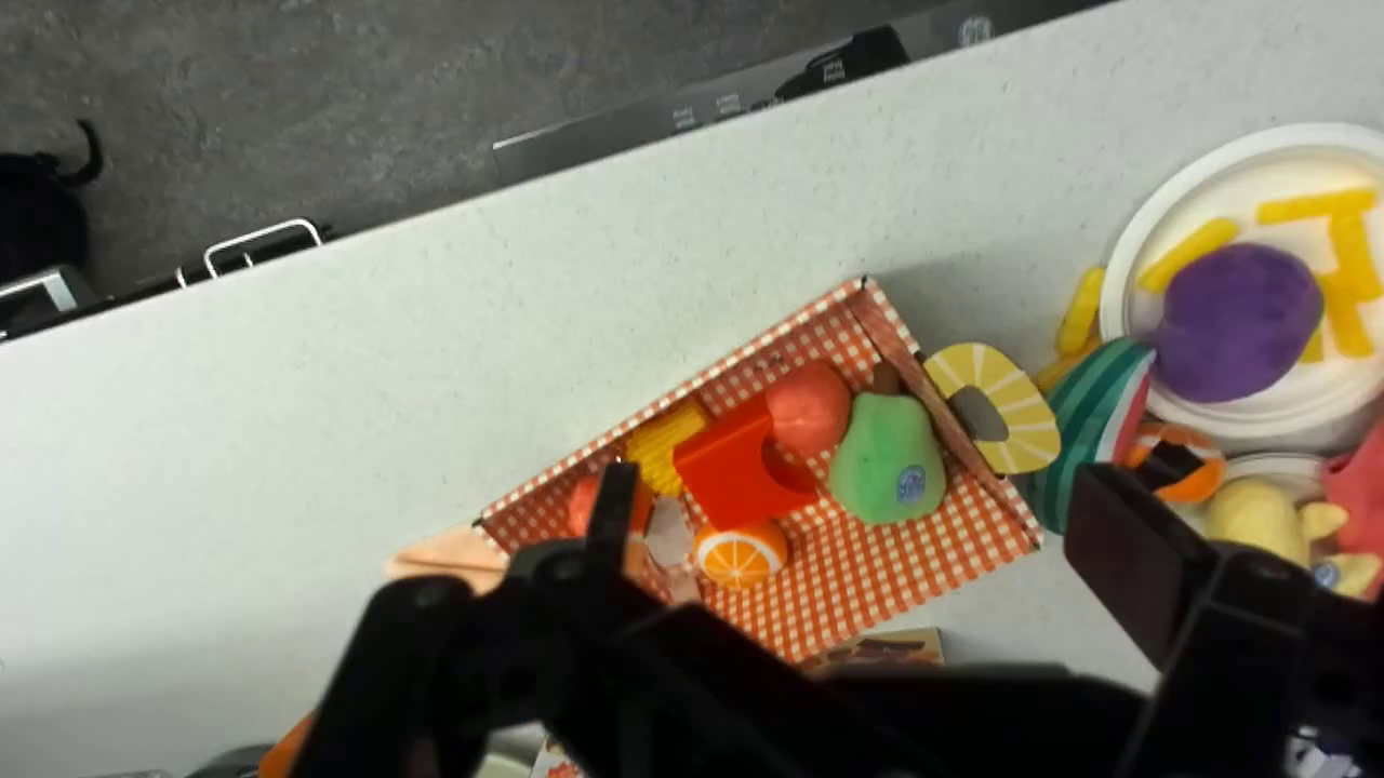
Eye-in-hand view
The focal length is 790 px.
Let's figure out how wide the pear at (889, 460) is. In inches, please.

Maybe 2.5 in.

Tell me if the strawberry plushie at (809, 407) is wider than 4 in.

No

